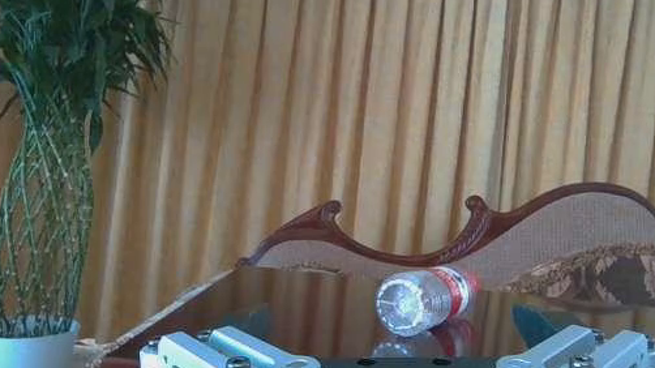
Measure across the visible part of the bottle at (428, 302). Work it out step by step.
Real size ≈ 5.8 cm
Opposite edges: (416, 272), (437, 324)
Size in the image = sqrt((437 - 416)^2 + (324 - 272)^2) = 56 px
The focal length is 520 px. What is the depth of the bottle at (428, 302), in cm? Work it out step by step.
Distance = focal length * real size / size in the image = 520 * 5.8 / 56 = 53.9 cm
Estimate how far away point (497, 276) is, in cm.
192.7
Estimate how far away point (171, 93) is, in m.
2.493
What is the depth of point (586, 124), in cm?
258.7
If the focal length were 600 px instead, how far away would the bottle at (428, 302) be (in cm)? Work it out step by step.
Distance = focal length * real size / size in the image = 600 * 5.8 / 56 = 62.1 cm
